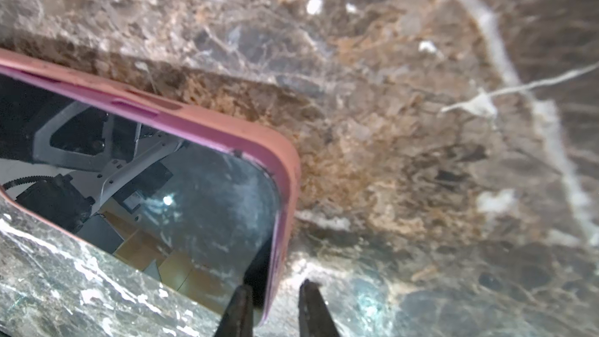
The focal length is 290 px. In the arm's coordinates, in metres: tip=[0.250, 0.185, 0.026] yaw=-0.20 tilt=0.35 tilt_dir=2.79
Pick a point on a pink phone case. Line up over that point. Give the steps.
Pink phone case: at (284, 184)
Going straight down, the gripper lands at: (274, 299)
Offset right in the picture ≈ 0.003 m
Offset up in the picture ≈ 0.042 m
Picture right, in the arm's axes = (cos(yaw), sin(yaw)) = (cos(-0.20), sin(-0.20)) = (0.980, -0.199)
Picture up, in the arm's axes = (-sin(yaw), cos(yaw)) = (0.199, 0.980)
Move = offset right · picture right + offset up · picture up = 0.003 · (0.980, -0.199) + 0.042 · (0.199, 0.980) = (0.011, 0.041) m
New position = tip + move = (0.250, 0.185) + (0.011, 0.041) = (0.261, 0.226) m
Distance to move = √(0.011² + 0.041²) = 0.042 m
Lined up before the move (within 0.02 m)? 0.042 ≥ 0.02, so no
